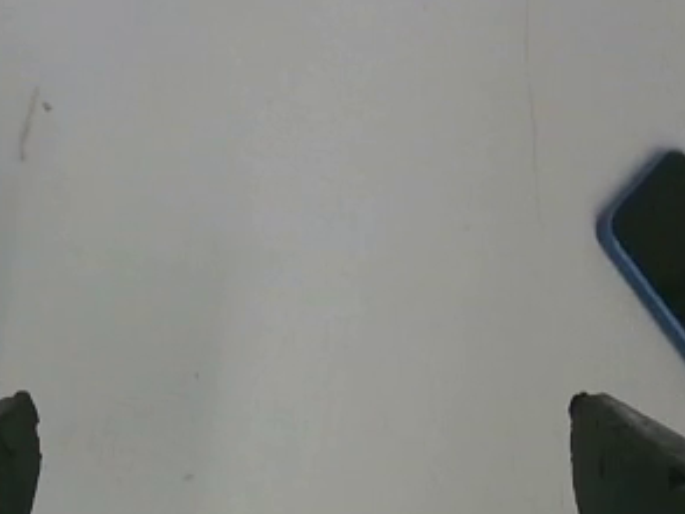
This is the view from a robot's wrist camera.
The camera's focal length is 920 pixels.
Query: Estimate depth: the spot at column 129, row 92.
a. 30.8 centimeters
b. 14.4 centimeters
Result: a
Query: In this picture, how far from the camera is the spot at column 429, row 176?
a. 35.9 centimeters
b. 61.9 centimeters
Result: a
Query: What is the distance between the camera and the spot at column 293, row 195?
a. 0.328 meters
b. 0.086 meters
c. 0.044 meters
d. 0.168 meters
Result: a
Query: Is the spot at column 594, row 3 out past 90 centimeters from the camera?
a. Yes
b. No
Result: b
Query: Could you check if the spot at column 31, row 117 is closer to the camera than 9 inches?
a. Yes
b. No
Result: b
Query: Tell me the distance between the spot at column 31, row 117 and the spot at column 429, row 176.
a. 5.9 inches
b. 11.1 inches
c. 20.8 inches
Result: a
